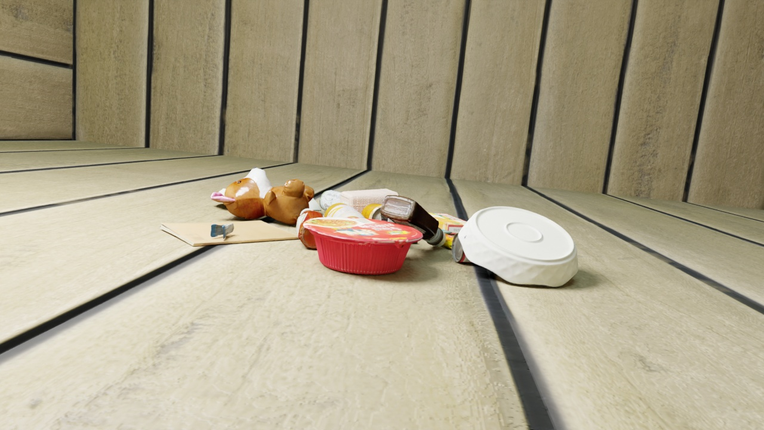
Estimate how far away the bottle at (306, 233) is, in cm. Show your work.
Opposite edges: (313, 209), (305, 247)
Actual size ≈ 7.5 cm
Apparent size = sqrt((313 - 305)^2 + (247 - 209)^2) = 39 px
Focal length ≈ 550 px
Distance = focal length * actual size / apparent size = 550 * 7.5 / 39 = 105.8 cm
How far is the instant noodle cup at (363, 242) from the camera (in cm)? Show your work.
Opposite edges: (303, 227), (422, 233)
Actual size ≈ 19.1 cm
Apparent size = sqrt((422 - 303)^2 + (233 - 227)^2) = 119 px
Distance = focal length * actual size / apparent size = 550 * 19.1 / 119 = 88.3 cm
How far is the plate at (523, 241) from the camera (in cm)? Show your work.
Opposite edges: (465, 223), (577, 271)
Actual size ≈ 20.6 cm
Apparent size = sqrt((577 - 465)^2 + (271 - 223)^2) = 122 px
Distance = focal length * actual size / apparent size = 550 * 20.6 / 122 = 92.9 cm
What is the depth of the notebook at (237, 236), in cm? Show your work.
Opposite edges: (170, 234), (293, 231)
Actual size ≈ 23.2 cm
Apparent size = sqrt((293 - 170)^2 + (234 - 231)^2) = 123 px
Distance = focal length * actual size / apparent size = 550 * 23.2 / 123 = 103.7 cm
